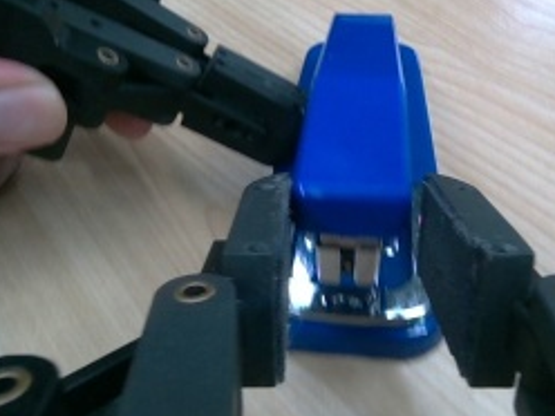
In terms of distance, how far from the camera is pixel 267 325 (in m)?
0.073

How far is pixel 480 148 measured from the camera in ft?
0.581

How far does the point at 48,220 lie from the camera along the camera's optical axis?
17.5cm

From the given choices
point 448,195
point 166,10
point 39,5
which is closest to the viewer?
point 448,195

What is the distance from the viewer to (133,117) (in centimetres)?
15.0

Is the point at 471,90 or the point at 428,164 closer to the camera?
the point at 428,164

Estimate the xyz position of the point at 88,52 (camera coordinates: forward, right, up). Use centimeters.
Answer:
(11.9, -4.5, 3.7)

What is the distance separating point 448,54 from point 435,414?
157 mm

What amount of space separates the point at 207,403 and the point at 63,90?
10.0cm

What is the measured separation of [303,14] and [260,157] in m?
0.121

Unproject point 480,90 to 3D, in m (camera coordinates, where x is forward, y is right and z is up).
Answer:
(0.197, 0.086, 0.050)

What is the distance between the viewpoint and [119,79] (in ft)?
0.404

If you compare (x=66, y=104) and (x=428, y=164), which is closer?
(x=66, y=104)

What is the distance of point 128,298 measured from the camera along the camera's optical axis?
15.3 cm

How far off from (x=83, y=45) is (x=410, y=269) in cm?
10.0

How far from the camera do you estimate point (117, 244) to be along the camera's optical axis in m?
0.166

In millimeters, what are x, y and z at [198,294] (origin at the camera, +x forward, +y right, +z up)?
(70, -11, -12)

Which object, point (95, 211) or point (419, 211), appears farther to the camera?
point (95, 211)

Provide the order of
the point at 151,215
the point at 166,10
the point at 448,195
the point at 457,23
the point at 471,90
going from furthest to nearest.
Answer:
1. the point at 457,23
2. the point at 471,90
3. the point at 151,215
4. the point at 166,10
5. the point at 448,195

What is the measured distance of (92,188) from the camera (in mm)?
183

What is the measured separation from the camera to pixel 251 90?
5.60 inches

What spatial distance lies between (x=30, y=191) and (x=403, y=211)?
0.487 feet

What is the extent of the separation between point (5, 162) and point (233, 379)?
15.1cm
